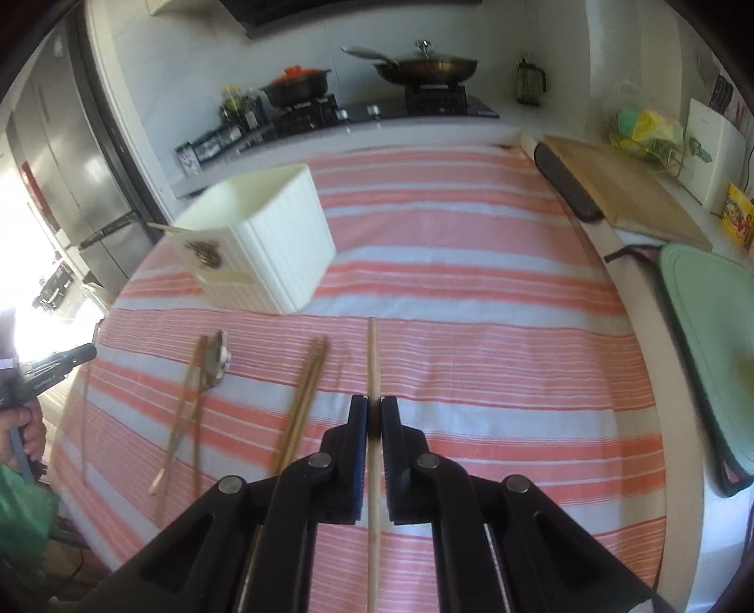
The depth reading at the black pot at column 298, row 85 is 64.4 centimetres.
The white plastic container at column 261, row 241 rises 12.1 centimetres from the work surface.
